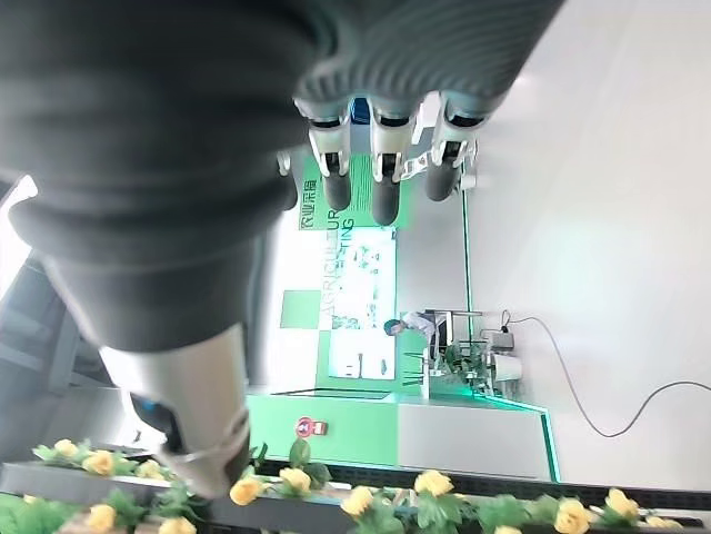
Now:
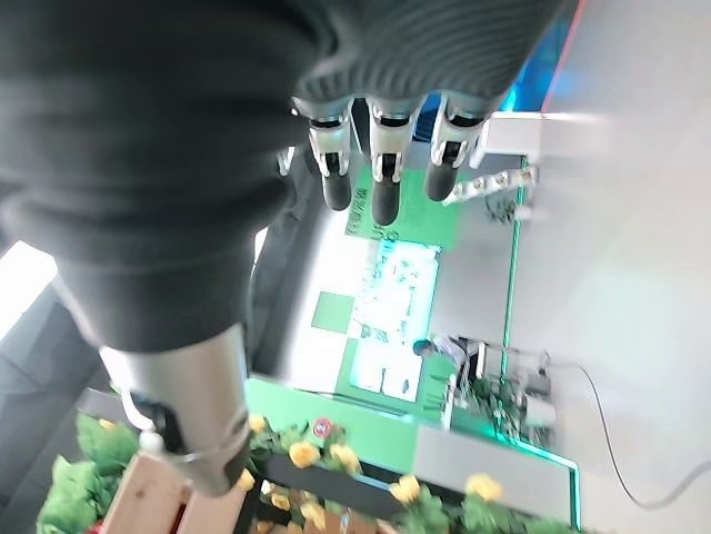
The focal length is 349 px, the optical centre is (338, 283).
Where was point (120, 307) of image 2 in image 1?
on the gripper
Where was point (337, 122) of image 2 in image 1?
on the gripper
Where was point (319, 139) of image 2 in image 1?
on the gripper
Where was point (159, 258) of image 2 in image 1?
on the gripper
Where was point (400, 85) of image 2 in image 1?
on the gripper
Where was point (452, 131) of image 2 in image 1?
on the gripper
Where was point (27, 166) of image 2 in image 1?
on the gripper
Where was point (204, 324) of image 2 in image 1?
on the gripper
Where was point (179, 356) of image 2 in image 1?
on the gripper
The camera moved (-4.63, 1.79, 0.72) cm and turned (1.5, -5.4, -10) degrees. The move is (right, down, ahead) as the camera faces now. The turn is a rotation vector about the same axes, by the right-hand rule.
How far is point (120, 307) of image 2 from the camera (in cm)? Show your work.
Same point in image 1: it moves with the camera, so can't triangulate
Estimated depth ≈ 6.0 cm
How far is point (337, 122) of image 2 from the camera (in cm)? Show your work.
Same point in image 1: it moves with the camera, so can't triangulate
Estimated depth ≈ 14.2 cm
